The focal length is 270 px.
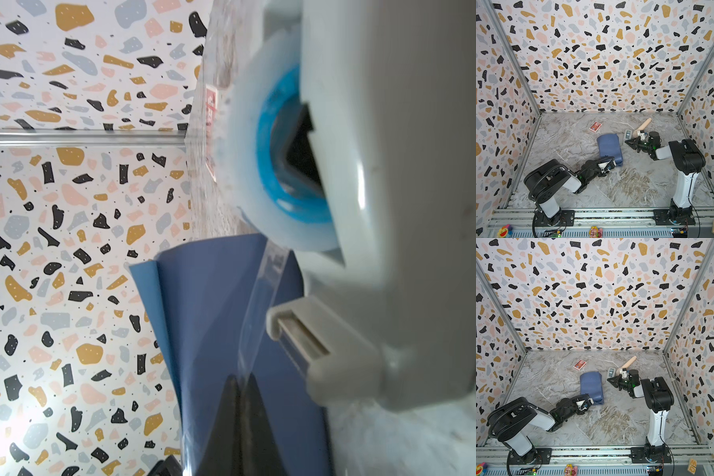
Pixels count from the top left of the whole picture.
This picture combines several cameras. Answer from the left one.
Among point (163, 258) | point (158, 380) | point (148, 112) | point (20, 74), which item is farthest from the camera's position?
point (158, 380)

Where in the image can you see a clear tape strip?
(261, 313)

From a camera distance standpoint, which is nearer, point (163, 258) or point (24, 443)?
point (163, 258)

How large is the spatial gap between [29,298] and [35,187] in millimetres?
270

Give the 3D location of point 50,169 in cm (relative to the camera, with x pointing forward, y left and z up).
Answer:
(70.6, 49.3, 17.0)

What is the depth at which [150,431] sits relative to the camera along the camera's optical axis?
755 mm

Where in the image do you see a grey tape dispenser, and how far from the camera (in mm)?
(421,206), 53 mm

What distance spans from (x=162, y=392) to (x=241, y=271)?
2.532 ft

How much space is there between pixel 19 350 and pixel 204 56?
2.566ft

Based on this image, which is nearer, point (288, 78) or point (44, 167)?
point (288, 78)

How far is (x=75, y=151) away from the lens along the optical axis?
28.37 inches

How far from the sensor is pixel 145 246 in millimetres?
764

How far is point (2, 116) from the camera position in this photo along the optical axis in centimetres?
60.6

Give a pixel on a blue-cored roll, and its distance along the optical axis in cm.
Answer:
[276, 164], 6.2 cm

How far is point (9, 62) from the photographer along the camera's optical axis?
450 mm

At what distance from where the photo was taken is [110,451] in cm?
72.9

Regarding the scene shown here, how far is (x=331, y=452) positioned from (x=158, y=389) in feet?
2.407

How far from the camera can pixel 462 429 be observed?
0.255 feet

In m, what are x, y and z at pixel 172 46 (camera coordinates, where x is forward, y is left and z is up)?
(0.450, 0.110, 0.303)

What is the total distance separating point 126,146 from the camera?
2.471 feet
